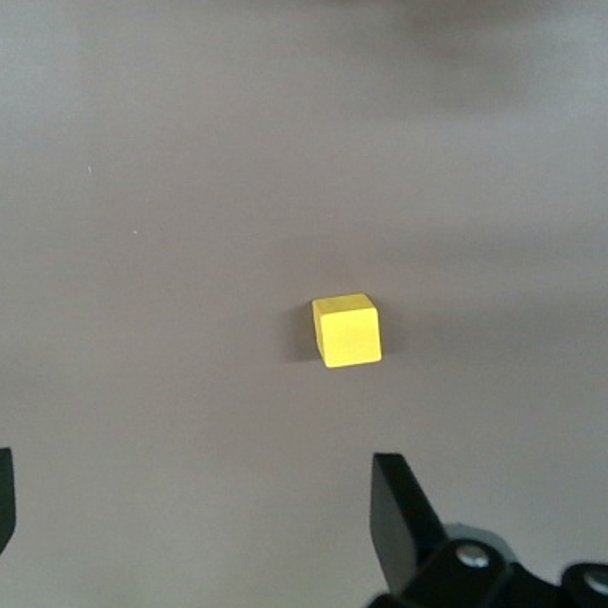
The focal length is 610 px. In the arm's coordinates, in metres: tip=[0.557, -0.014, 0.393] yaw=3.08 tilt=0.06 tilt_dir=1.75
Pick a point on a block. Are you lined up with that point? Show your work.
Block: at (348, 339)
Spot straight below the gripper: (216, 237)
Offset right in the image ≈ 0.113 m
Offset up in the image ≈ -0.083 m
Image right, in the arm's axes = (cos(yaw), sin(yaw)) = (cos(3.08), sin(3.08)) = (-0.998, 0.062)
Image up, in the arm's axes = (-sin(yaw), cos(yaw)) = (-0.062, -0.998)
Move = offset right · image right + offset up · image up = 0.113 · (-0.998, 0.062) + (-0.083) · (-0.062, -0.998) = (-0.108, 0.090) m
New position = tip + move = (0.557, -0.014) + (-0.108, 0.090) = (0.449, 0.076) m
Distance to move = √((-0.108)² + 0.090²) = 0.141 m
Lined up (within 0.02 m)? 0.141 ≥ 0.02, so no
